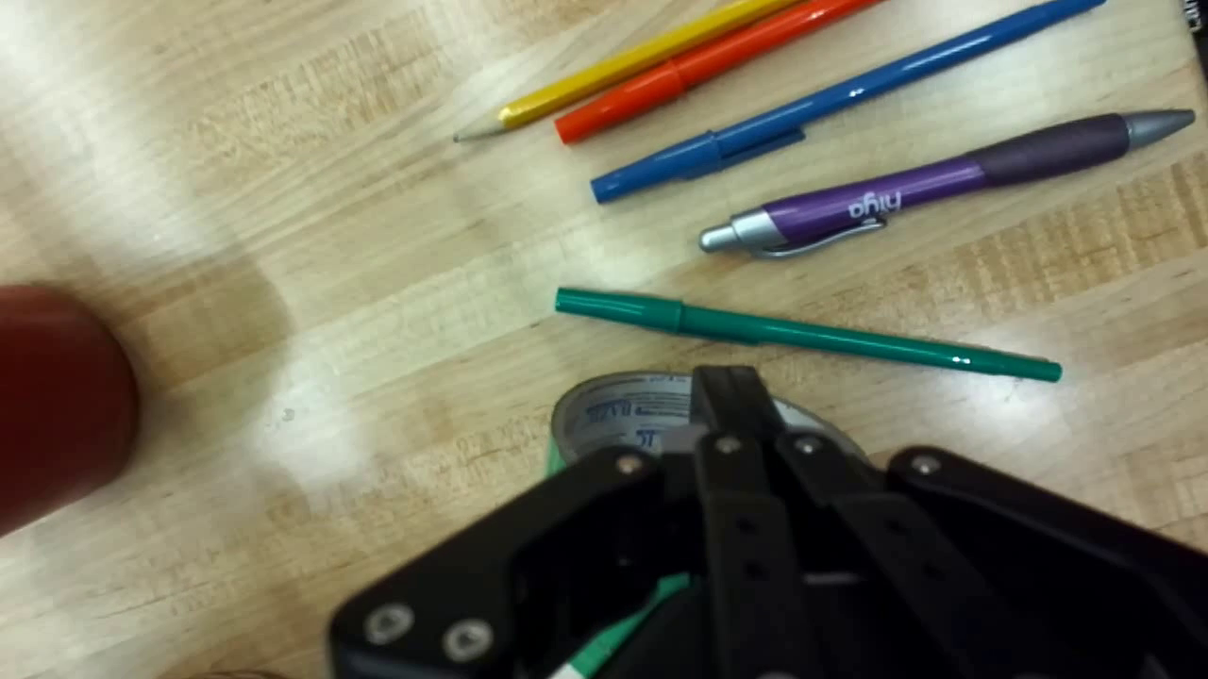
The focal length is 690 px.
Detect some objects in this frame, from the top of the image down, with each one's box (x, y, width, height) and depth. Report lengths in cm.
1. blue marker: [592, 0, 514, 203], 20.5 cm
2. orange marker: [555, 0, 326, 144], 20.4 cm
3. purple pen: [699, 110, 497, 148], 20.3 cm
4. red cup: [0, 286, 138, 250], 21.3 cm
5. green marker: [555, 289, 508, 93], 21.6 cm

